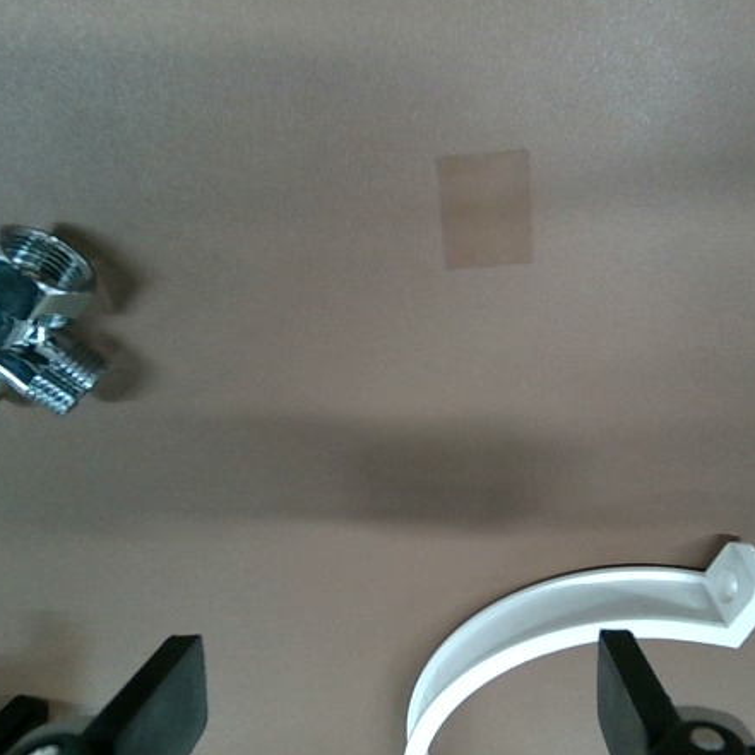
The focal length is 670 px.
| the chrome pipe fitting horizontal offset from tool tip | 10.5cm to the left |
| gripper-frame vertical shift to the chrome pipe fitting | 7.5cm up |
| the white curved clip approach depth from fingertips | 4.8cm |
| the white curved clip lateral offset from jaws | 9.8cm to the right |
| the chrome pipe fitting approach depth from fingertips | 1.4cm |
